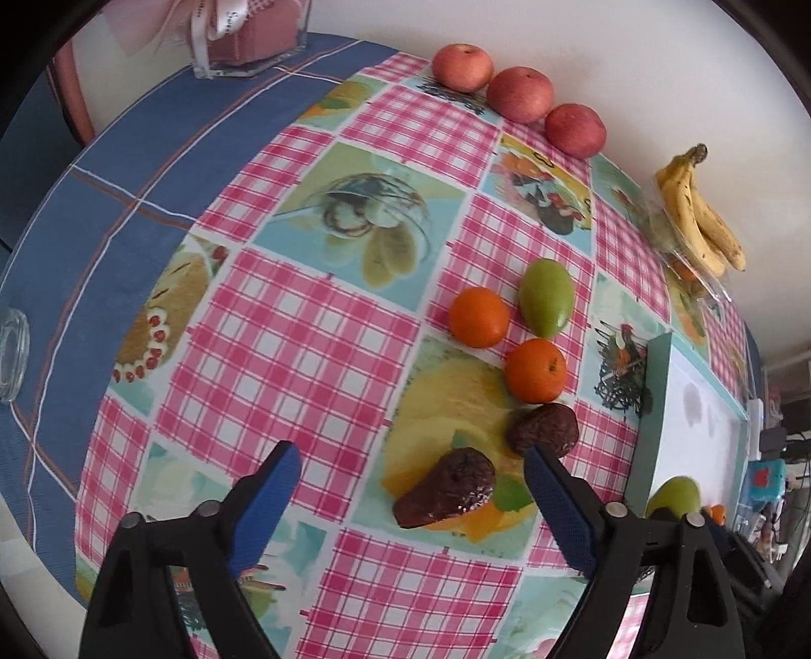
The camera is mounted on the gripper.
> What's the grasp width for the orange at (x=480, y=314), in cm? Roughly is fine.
Around 3 centimeters, I'd say.
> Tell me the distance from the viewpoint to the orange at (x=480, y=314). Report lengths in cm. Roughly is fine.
About 16 centimeters from the camera.
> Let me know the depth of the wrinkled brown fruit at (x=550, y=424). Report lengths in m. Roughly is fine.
Its depth is about 0.16 meters.
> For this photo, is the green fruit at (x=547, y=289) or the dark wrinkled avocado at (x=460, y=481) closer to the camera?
The dark wrinkled avocado is closer to the camera.
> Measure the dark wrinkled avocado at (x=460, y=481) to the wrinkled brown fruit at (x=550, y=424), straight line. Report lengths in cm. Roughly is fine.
That's roughly 6 centimeters.
